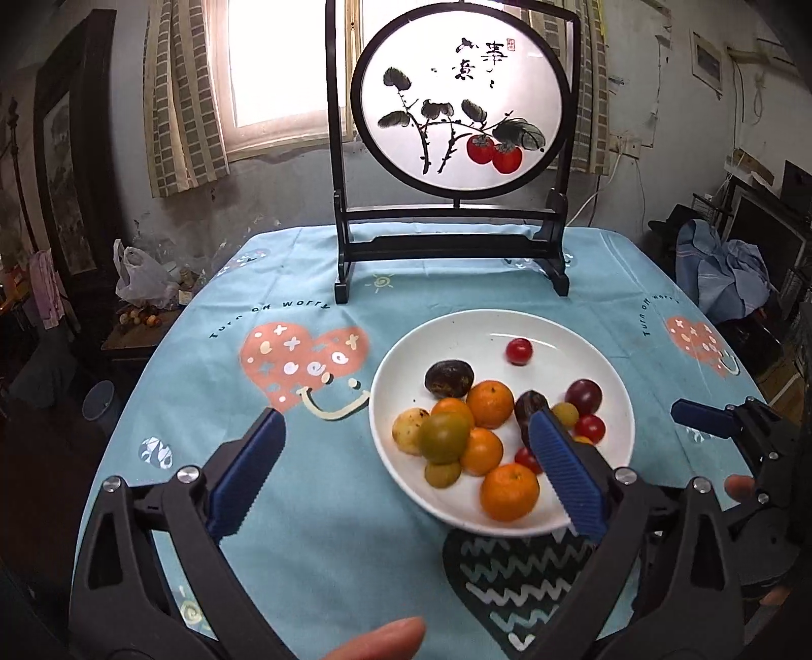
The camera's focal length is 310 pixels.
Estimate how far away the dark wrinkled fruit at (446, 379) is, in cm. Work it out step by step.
Real size: about 4.5 cm
Endpoints: (425, 379), (473, 379)
Size in the image = 473 - 425 = 48 px
Distance = focal length * real size / size in the image = 310 * 4.5 / 48 = 29.1 cm
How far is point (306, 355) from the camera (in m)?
0.346
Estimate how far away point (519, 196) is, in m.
1.025
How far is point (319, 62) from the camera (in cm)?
78.4
